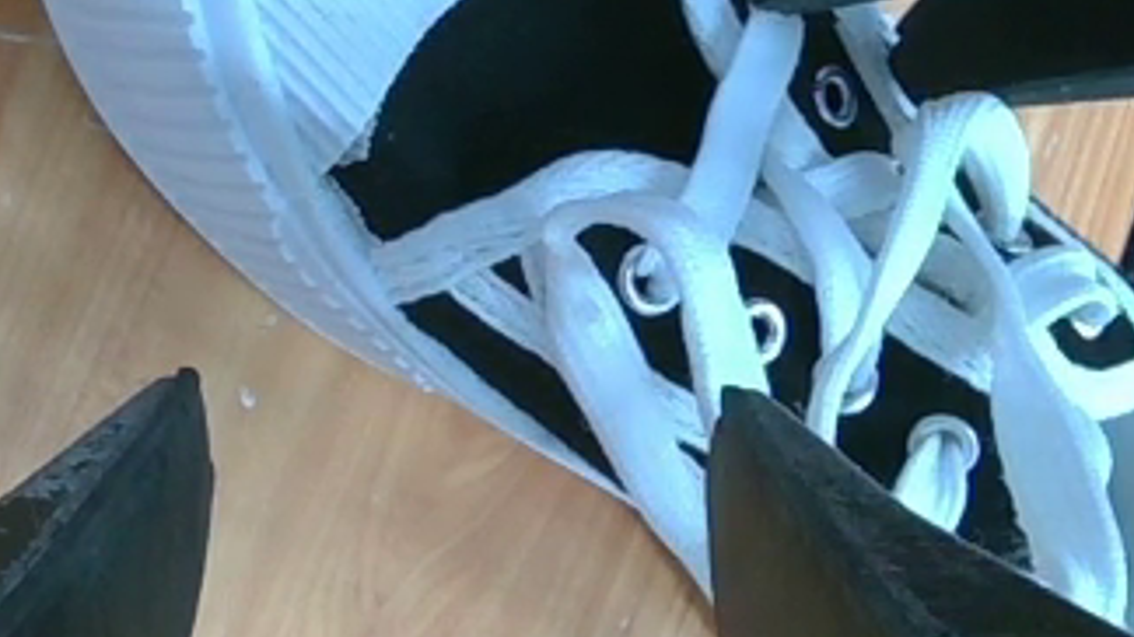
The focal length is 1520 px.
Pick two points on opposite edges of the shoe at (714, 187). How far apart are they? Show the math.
True size ≈ 7.8 cm
Edge pixels: (462, 401), (890, 39)
Apparent size = sqrt((890 - 462)^2 + (401 - 39)^2) = 561 px
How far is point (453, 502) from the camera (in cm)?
23.8
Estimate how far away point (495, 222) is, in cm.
17.5
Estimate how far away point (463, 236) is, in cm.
17.5
